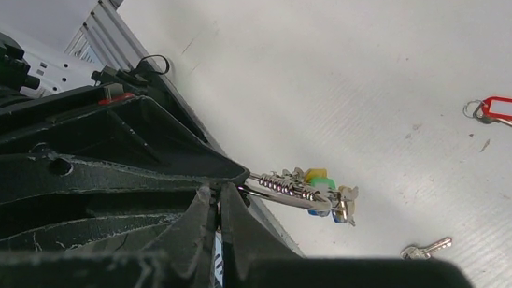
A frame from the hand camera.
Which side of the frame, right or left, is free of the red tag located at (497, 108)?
Left.
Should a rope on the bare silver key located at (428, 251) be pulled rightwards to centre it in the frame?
No.
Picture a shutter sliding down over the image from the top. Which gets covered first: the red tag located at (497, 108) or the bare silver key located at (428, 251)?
The red tag.
